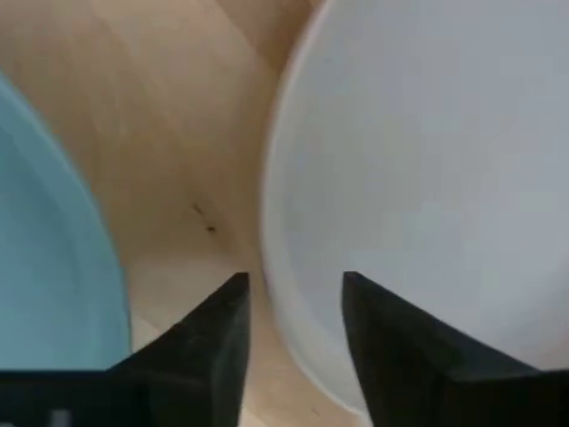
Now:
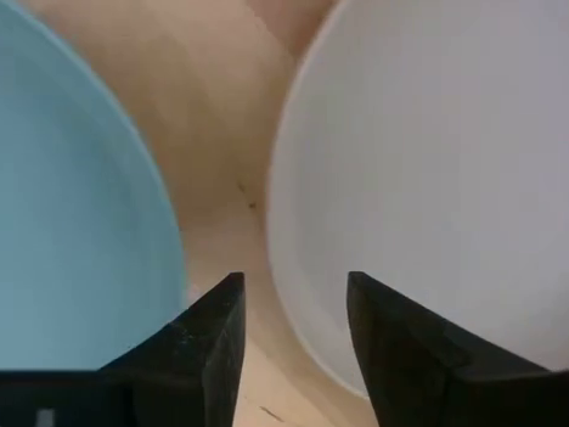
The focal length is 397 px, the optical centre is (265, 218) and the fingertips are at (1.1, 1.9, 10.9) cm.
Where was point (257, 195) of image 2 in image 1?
[217, 215]
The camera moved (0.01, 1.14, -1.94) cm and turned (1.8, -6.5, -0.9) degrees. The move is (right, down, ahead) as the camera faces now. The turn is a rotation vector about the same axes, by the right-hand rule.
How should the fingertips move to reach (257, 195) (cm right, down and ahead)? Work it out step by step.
In image 1: (217, 215)
Lens distortion: small
With the camera's turn undone = (217, 215) rotated by (-1.8, 6.5, 0.9) degrees = (262, 227)
Disparity in y = 227 − 195 = 32 px
Pixels from centre = 227 − 218 = 9 px
Depth = (focal length × move down − pixels from centre × move ahead) ÷ disparity = (397 × 1.14 − 9 × (-1.94)) ÷ 32 = (452.58 − (-17.46)) ÷ 32 = 470.04 ÷ 32 = 14.7 cm
Right of the camera = (x − centre x) × depth ÷ focal length = (257 − 265) × 14.7 ÷ 397 = -0.3 cm
Down from the camera = (y − centre y) × depth ÷ focal length = (195 − 218) × 14.7 ÷ 397 = -0.9 cm
Offset = (right, down, depth) − fingertips = (-0.3, -0.9, 14.7) − (1.1, 1.9, 10.9) = (-1.4, -2.8, 3.8) cm
Between the fingers? no
